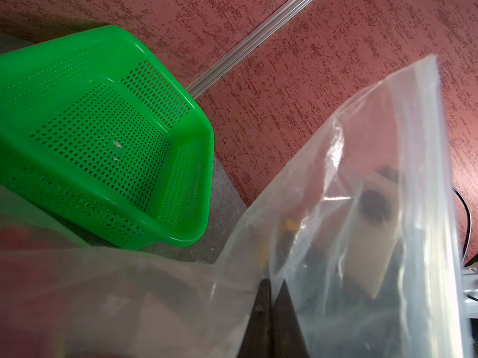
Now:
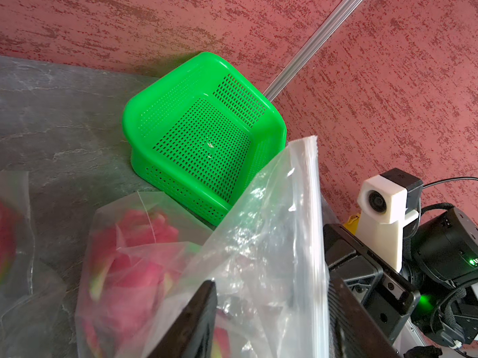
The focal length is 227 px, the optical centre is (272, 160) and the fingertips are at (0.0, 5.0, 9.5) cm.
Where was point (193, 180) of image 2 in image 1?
[98, 186]
